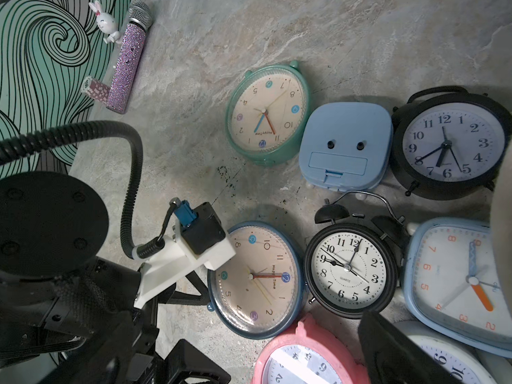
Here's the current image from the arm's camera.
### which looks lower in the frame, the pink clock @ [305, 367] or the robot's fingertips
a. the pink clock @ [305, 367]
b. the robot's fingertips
a.

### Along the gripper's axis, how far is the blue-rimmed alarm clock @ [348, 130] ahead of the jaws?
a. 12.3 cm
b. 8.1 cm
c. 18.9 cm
c.

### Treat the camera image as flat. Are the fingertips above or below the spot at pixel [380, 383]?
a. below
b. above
b.

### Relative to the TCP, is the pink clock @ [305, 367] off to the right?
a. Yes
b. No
a.

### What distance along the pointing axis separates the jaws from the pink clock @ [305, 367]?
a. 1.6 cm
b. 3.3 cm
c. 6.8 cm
c.

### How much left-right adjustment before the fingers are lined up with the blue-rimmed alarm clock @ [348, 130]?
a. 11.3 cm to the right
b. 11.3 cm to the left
a.

